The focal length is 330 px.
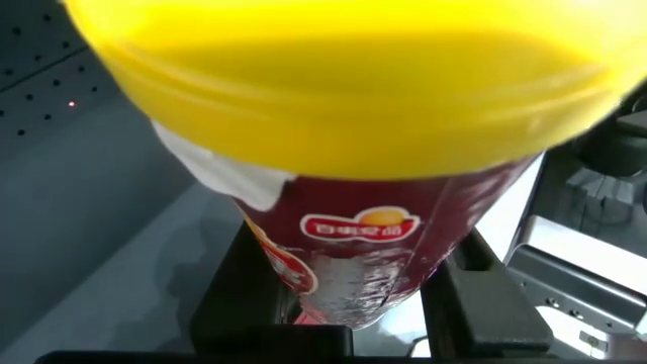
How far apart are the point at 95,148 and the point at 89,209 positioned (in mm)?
67

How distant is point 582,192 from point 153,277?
1.660 ft

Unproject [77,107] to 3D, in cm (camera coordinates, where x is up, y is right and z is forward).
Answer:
(7.6, -24.1, 31.8)

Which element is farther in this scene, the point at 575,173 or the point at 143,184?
the point at 575,173

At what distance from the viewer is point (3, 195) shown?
0.269 meters

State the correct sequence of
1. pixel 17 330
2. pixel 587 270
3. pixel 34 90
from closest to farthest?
1. pixel 17 330
2. pixel 34 90
3. pixel 587 270

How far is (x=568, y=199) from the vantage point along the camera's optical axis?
42.6 centimetres

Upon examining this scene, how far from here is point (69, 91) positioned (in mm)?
307

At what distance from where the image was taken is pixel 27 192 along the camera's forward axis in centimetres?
27.3

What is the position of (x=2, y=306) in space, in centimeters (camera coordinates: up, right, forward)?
(-8.4, -22.2, 22.5)

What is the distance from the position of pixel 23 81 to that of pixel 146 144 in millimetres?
104

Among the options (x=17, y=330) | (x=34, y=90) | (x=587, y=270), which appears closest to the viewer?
(x=17, y=330)

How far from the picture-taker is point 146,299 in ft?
0.775

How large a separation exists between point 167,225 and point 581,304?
0.436m

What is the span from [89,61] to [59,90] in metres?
0.039

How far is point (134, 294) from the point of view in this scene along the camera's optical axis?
0.237 meters

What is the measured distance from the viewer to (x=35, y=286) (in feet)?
0.769

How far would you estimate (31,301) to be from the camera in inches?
9.01

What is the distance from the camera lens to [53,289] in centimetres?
23.4

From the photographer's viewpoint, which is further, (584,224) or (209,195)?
(584,224)

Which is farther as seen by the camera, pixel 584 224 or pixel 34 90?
pixel 584 224

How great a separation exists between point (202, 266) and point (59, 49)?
0.762ft

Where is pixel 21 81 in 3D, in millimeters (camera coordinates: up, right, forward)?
(88, -256, 275)
